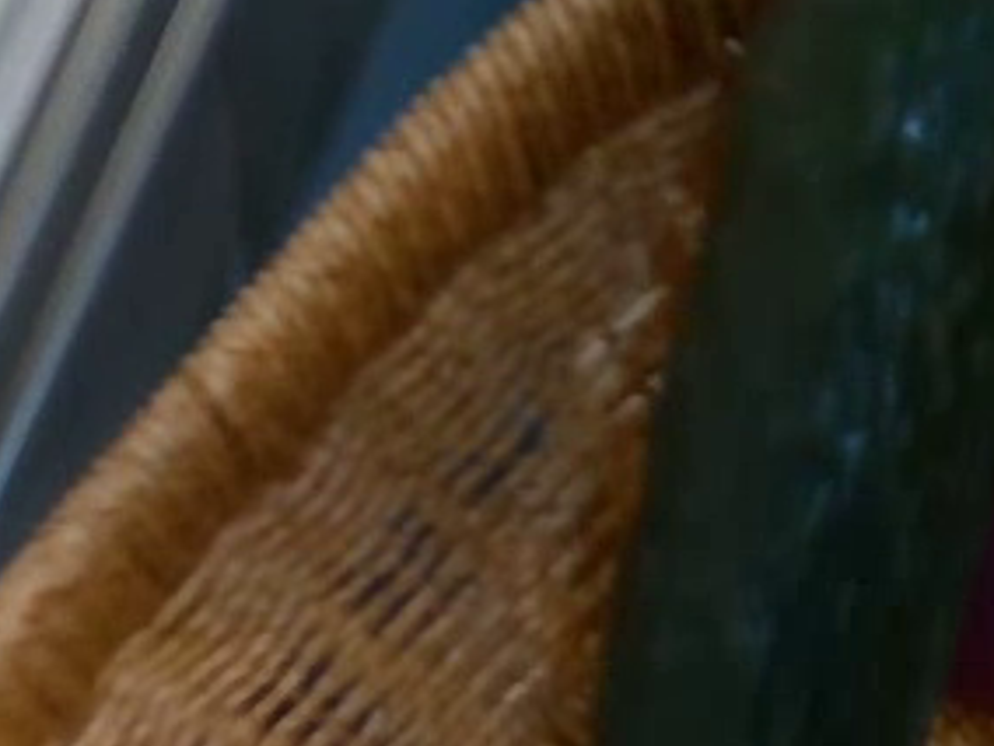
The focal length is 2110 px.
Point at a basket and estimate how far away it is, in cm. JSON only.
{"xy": [257, 730], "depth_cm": 28.8}
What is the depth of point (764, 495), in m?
0.224
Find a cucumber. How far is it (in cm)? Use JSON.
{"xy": [946, 50], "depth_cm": 21.3}
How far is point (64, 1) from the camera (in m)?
0.394
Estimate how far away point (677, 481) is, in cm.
23.2
